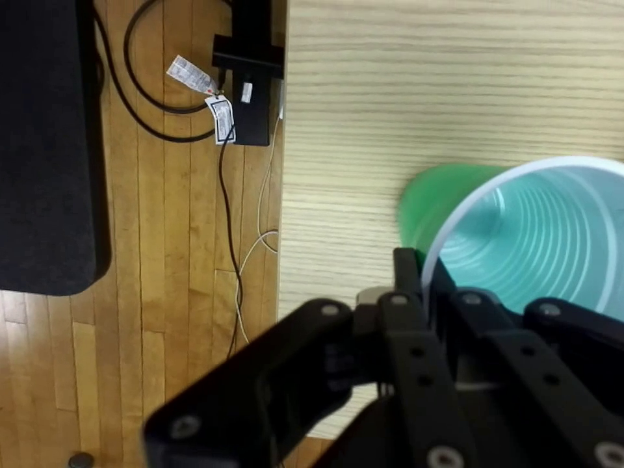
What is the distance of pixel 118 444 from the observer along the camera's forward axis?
1341 millimetres

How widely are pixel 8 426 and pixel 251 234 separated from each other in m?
0.93

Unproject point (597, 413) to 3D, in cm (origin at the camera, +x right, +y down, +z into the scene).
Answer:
(4.7, 2.9, 7.7)

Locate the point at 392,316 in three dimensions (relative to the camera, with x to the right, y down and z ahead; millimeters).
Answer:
(20, 21, 119)

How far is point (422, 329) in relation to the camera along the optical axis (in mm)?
109

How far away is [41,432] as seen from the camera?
1.36m

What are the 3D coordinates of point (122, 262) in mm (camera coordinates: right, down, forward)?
(-451, 67, 1150)

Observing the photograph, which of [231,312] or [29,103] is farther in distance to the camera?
[231,312]

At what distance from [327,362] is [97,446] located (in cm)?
148.5

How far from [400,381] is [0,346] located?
1473 mm

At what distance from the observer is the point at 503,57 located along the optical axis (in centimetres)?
24.0

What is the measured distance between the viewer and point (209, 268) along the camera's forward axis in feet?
3.75

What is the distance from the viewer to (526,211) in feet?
0.72

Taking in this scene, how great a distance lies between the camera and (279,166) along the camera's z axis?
1.05 meters

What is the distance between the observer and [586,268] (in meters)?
0.18

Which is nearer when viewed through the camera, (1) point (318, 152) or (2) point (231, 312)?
(1) point (318, 152)

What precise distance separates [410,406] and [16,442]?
1.66 m

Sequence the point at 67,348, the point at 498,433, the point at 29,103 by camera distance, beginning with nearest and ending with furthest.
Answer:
the point at 498,433 → the point at 29,103 → the point at 67,348

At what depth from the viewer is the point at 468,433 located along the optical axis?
0.07m

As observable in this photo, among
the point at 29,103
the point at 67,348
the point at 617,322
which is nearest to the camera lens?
the point at 617,322

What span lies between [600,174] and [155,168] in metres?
1.03

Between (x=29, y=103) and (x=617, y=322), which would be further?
(x=29, y=103)

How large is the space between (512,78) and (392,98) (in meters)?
0.06
